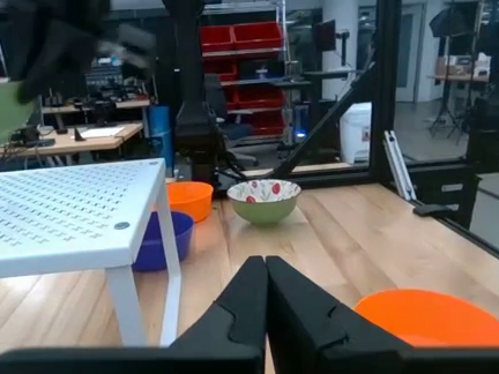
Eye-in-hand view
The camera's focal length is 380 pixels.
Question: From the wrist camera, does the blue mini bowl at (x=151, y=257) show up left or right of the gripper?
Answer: In the photo, the blue mini bowl at (x=151, y=257) is found to the left of the gripper.

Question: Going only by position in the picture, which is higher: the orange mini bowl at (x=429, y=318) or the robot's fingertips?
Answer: In the picture, the robot's fingertips appear higher than the orange mini bowl at (x=429, y=318).

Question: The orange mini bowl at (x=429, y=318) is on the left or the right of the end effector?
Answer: Aligning the TCP with the orange mini bowl at (x=429, y=318) requires a shift to the right.

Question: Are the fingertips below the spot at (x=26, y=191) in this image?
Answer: Yes.

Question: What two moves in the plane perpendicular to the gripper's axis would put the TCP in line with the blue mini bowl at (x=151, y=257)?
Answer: To line the gripper up with the blue mini bowl at (x=151, y=257) in its own frame, it should move 0.119 metres to the left and 0.171 metres down.

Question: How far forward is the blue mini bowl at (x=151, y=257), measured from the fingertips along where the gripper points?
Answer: Along the tool axis, the blue mini bowl at (x=151, y=257) sits beyond the tool tip by 0.348 metres.

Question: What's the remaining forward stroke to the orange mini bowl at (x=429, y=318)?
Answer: The axial distance from the jaws to the orange mini bowl at (x=429, y=318) is 0.182 metres.

